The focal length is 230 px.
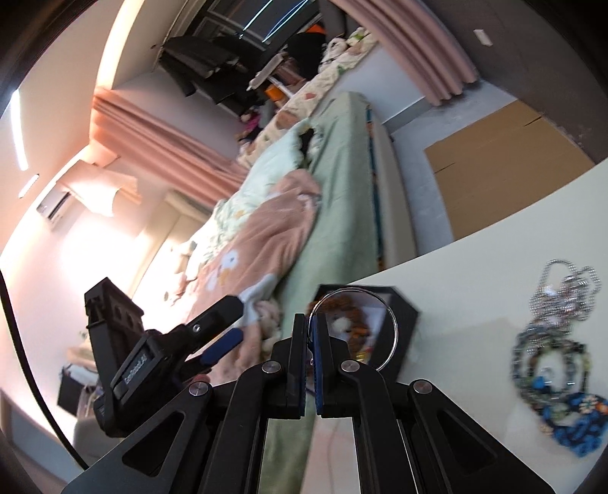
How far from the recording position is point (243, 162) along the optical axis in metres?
1.85

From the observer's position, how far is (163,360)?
10.8cm

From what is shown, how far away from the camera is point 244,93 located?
65.53 inches

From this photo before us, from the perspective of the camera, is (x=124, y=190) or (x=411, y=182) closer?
(x=411, y=182)

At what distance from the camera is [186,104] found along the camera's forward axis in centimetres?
174.3

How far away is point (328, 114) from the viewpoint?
3.498 feet

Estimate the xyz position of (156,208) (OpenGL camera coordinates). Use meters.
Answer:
(-1.597, 0.564, -2.062)

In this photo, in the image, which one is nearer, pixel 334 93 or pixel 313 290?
pixel 313 290

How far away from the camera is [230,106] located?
1.72 meters

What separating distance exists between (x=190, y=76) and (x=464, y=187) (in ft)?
7.17

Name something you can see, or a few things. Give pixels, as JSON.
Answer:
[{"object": "silver chain", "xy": [566, 283]}, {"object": "thin silver bangle", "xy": [394, 323]}, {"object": "grey bead bracelet", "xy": [547, 361]}]

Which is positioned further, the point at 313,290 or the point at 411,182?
the point at 411,182

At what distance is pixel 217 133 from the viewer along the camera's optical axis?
1.91 metres

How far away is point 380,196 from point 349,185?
19.7cm

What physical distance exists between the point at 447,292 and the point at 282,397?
0.643ft

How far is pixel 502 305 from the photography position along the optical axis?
0.481 ft

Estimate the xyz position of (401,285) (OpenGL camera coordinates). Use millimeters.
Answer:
(107, -27, -252)

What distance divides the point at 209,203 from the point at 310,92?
4.792 feet
